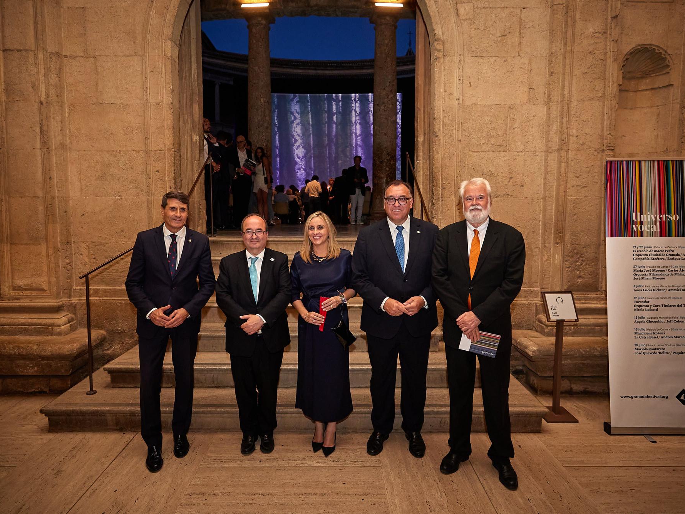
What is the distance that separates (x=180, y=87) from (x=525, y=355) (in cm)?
517

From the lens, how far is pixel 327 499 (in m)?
2.90

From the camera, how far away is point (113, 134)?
5.22 m

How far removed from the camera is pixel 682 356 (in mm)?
3709

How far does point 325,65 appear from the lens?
2176 cm

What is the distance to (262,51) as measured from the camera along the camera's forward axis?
1233 cm

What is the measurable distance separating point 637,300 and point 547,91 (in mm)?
2508

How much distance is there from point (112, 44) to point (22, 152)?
1.51 m

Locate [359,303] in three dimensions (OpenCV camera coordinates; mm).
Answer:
(190, 525, 5235)

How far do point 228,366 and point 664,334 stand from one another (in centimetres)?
375

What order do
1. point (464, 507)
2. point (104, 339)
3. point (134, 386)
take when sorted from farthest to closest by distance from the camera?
point (104, 339), point (134, 386), point (464, 507)

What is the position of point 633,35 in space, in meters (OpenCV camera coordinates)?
(3.14, -2.38, 4.88)

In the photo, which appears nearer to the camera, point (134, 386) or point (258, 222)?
point (258, 222)

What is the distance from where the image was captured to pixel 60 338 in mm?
5020

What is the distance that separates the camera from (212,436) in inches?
147

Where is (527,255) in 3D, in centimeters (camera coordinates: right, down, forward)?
(205, -1, 507)

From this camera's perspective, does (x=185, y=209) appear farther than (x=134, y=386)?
No

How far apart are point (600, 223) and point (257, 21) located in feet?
34.0

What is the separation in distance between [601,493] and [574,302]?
2067 mm

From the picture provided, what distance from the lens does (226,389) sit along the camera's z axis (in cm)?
428

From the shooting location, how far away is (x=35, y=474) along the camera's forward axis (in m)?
3.26

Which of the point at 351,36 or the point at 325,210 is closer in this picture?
the point at 325,210

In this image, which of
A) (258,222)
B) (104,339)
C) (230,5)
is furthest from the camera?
(230,5)
